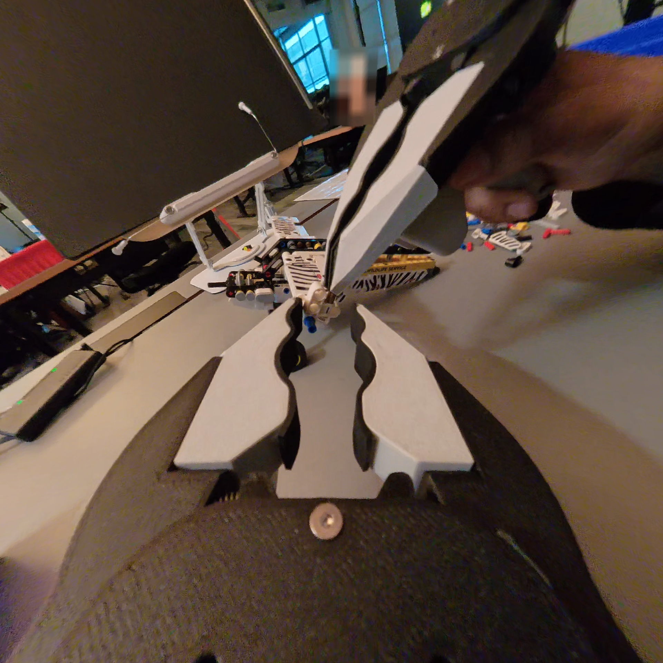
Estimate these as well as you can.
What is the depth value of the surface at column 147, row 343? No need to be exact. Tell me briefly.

43 cm.

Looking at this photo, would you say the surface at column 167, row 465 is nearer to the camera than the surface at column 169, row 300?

Yes

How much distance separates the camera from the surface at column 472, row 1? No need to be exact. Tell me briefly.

It's roughly 12 cm from the lens.

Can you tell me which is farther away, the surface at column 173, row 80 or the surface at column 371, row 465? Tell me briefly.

The surface at column 173, row 80 lies farther out.

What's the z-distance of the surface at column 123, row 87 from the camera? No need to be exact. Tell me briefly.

Estimated at 37 cm.

